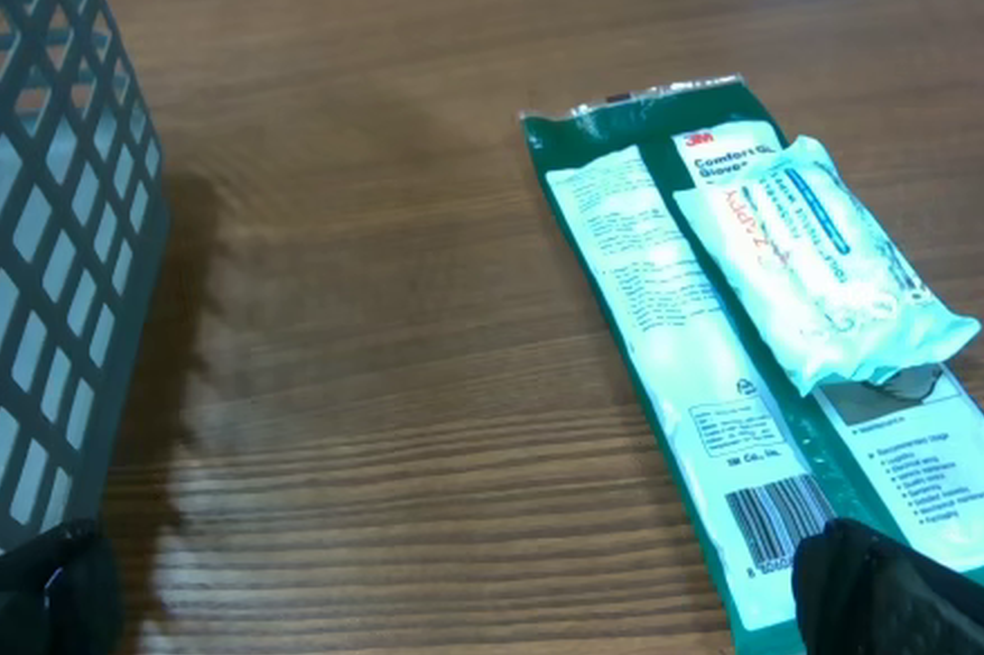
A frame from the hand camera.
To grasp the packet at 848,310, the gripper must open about 6.7cm.
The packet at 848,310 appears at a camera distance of 29.6cm.
